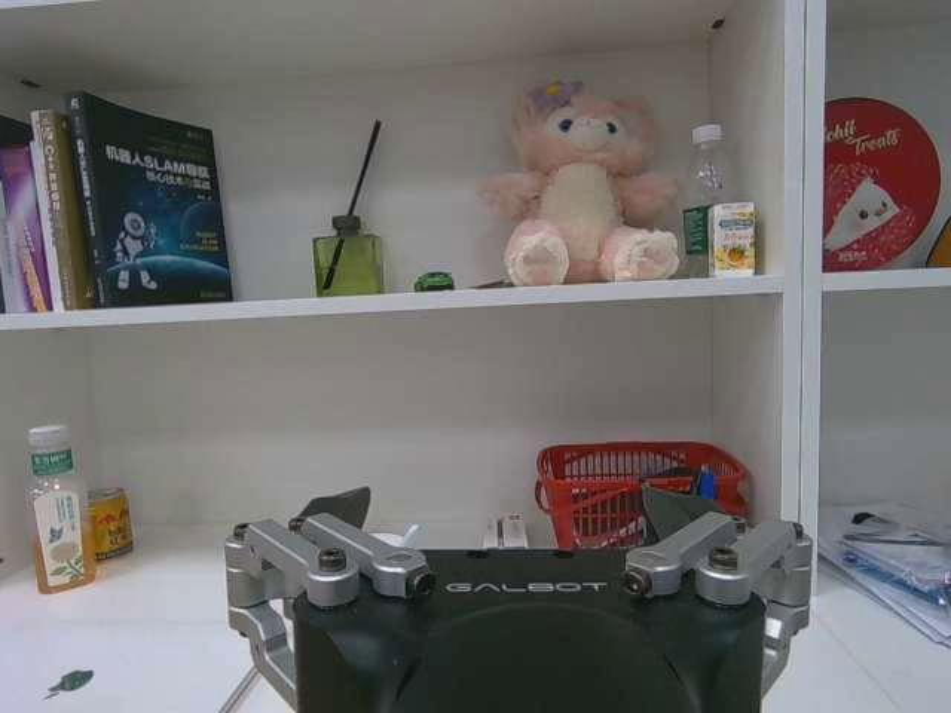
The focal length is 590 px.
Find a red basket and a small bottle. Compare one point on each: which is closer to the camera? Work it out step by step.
Red basket: at (589, 483), depth ≈ 61.8 cm
Small bottle: at (64, 542), depth ≈ 71.9 cm
Depths: 61.8 < 71.9
Answer: red basket
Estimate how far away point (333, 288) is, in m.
0.773
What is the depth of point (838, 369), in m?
0.834
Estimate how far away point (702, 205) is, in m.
0.684
